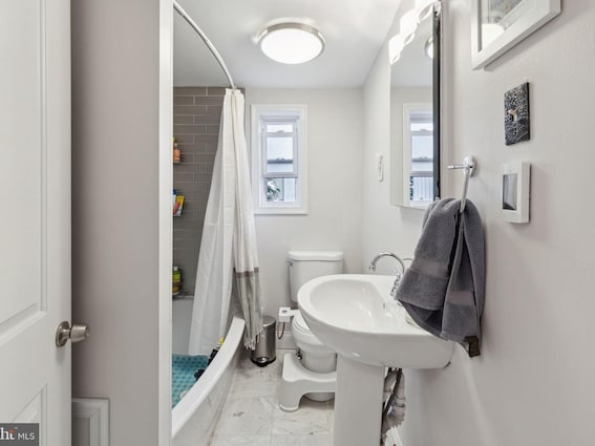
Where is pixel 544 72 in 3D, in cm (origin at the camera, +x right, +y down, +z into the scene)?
(50, -30, 62)

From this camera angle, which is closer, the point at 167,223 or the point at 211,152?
the point at 167,223

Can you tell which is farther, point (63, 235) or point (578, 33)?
point (63, 235)

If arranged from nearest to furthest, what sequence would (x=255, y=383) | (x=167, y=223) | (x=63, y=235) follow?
(x=63, y=235)
(x=167, y=223)
(x=255, y=383)

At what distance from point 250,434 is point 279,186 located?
1852 mm

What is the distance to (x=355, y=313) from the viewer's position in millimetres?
1498

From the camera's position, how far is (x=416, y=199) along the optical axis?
1.37 meters

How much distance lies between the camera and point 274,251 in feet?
8.96

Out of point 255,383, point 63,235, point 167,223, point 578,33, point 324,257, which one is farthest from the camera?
point 324,257

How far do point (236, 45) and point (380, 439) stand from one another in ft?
7.50

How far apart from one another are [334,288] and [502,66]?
1121 mm

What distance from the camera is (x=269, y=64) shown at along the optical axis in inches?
89.3

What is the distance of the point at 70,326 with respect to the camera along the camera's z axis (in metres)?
0.79

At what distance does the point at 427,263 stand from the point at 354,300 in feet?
2.45

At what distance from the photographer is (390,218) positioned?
1826 mm

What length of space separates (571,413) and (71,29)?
141 centimetres

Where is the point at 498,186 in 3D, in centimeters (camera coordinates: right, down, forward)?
(51, -9, 77)

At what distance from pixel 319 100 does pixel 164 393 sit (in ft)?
7.99

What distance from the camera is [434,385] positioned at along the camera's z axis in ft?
3.74

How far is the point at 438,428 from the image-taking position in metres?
1.10

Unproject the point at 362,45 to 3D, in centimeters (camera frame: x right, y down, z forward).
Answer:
(42, -115, 201)

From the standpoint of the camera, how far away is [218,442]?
1.65 meters

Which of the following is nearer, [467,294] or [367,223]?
[467,294]
